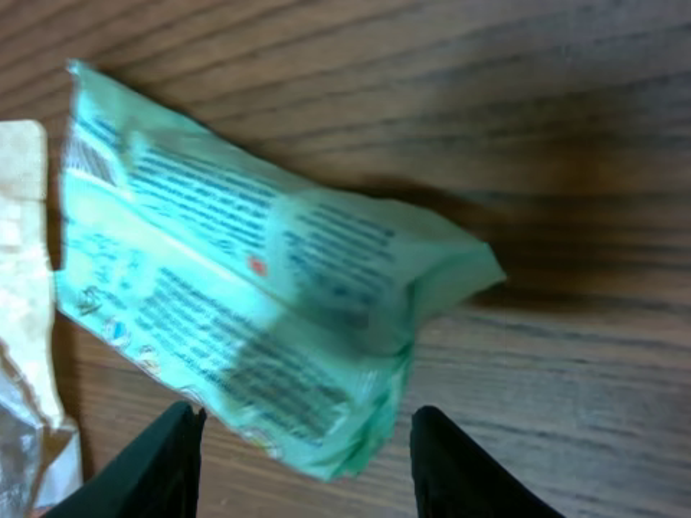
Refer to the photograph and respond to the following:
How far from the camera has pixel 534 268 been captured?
0.111 meters

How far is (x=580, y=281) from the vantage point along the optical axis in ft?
0.355

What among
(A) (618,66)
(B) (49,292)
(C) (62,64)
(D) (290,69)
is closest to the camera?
(A) (618,66)

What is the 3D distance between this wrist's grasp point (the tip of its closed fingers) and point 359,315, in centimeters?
2.4

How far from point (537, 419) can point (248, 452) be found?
3.75 inches

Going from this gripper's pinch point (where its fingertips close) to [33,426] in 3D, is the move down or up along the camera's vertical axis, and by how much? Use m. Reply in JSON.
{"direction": "down", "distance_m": 0.033}

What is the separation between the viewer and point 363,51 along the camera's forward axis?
0.361ft

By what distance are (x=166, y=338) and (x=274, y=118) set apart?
65 millimetres

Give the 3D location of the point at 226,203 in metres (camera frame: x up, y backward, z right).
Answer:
(0.012, -0.102, -0.026)

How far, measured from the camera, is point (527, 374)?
0.119 m

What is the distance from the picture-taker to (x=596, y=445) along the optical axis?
0.385ft

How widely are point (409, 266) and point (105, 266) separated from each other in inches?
3.35

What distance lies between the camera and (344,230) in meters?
0.096

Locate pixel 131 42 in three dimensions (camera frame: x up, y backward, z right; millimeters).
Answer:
(63, -130, -62)

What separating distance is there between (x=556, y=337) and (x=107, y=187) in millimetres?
117

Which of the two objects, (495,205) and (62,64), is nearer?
(495,205)

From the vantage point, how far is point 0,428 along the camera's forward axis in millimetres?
178

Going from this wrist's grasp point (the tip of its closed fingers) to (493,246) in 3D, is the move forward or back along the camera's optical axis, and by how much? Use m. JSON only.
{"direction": "forward", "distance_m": 0.018}

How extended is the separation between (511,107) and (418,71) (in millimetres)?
22

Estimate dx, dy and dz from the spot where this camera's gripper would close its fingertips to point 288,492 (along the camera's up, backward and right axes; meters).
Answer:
(-0.046, -0.064, -0.014)

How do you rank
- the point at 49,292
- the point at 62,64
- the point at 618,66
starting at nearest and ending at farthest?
1. the point at 618,66
2. the point at 62,64
3. the point at 49,292

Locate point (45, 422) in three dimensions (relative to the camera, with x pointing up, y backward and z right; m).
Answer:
(-0.065, -0.179, -0.120)

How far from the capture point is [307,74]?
0.116 meters

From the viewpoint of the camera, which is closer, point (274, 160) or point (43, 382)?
point (274, 160)

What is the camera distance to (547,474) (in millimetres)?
124

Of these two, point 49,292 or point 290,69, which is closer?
point 290,69
